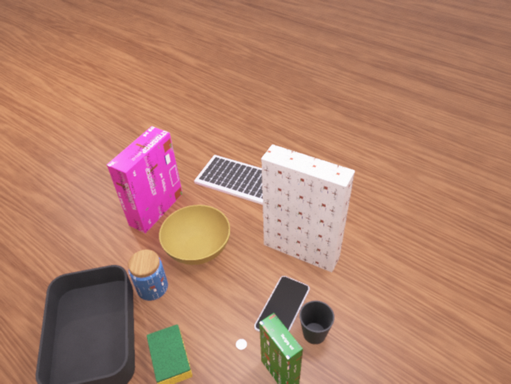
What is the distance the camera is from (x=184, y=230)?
47.78 inches

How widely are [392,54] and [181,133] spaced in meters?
0.973

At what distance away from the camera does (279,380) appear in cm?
90.9

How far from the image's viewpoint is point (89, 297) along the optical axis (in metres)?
1.090

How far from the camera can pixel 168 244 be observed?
1.162 metres

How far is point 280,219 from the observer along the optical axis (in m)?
1.080

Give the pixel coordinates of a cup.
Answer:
(316, 321)

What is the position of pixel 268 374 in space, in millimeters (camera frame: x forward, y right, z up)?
(948, 28, -389)

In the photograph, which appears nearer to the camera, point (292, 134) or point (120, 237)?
point (120, 237)

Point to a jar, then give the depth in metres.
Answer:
(148, 274), 1.007 metres

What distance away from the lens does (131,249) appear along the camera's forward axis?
3.916ft

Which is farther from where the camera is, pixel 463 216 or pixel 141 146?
pixel 463 216

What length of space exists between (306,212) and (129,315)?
0.467 metres

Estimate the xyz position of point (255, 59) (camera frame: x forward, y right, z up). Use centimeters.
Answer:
(187.9, -0.2, 56.1)

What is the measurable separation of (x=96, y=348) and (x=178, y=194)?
1.591 ft

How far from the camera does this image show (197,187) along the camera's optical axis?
1.350 metres

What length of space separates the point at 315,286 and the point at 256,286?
0.146 meters

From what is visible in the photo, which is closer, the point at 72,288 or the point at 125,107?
the point at 72,288

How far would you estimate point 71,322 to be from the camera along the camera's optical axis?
1043 millimetres
